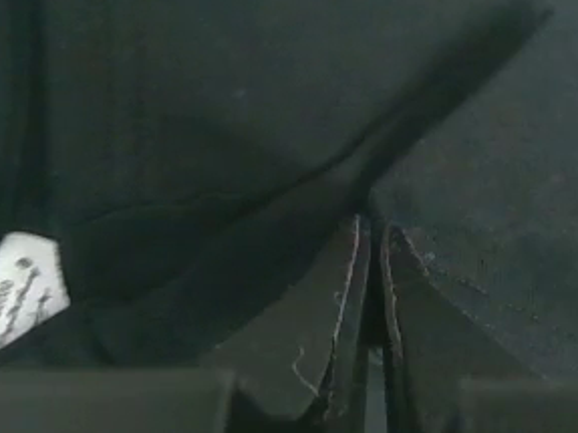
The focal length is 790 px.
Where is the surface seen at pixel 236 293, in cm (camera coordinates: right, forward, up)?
(-0.9, 14.9, -1.4)

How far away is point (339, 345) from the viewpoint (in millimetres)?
96

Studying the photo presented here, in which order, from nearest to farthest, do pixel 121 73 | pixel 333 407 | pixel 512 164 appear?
1. pixel 333 407
2. pixel 121 73
3. pixel 512 164

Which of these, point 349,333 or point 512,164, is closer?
point 349,333

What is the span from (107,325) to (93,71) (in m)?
0.046

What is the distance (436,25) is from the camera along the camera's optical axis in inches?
5.66

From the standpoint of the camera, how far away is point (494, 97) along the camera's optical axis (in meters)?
0.151

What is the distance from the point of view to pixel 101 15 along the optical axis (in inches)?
4.90

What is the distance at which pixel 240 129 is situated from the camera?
13.8cm

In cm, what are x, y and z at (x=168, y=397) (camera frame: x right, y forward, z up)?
(-0.5, 3.8, -0.8)

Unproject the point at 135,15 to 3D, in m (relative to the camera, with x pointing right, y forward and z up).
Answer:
(-0.024, 0.126, 0.032)

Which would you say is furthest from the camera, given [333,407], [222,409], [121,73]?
[121,73]

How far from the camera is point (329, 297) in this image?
4.17 inches

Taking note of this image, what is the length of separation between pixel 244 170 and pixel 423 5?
1.75 inches

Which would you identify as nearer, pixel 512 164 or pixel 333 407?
pixel 333 407

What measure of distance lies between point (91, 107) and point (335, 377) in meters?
0.065

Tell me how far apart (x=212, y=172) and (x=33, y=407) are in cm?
10.6

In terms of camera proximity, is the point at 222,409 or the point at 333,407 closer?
the point at 222,409

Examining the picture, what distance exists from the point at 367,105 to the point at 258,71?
23mm

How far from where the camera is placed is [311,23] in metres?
0.136

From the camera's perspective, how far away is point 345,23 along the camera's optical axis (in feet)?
0.454

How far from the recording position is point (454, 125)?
150 mm
